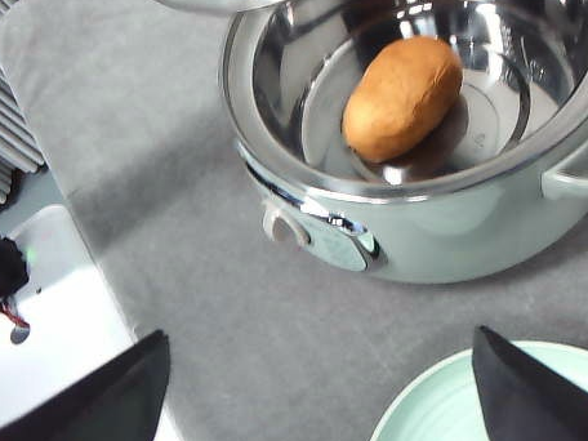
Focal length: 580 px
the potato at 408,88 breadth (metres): 0.06
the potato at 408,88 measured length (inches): 4
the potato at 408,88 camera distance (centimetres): 36
